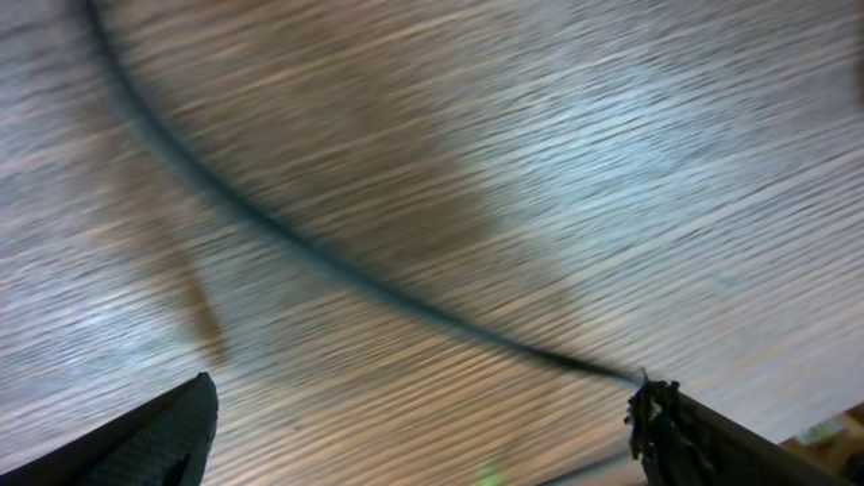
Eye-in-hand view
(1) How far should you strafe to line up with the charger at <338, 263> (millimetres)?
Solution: left: 20 mm
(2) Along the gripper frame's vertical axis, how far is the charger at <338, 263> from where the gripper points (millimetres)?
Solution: up: 26 mm
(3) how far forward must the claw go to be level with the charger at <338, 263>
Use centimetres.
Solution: about 1.6 cm
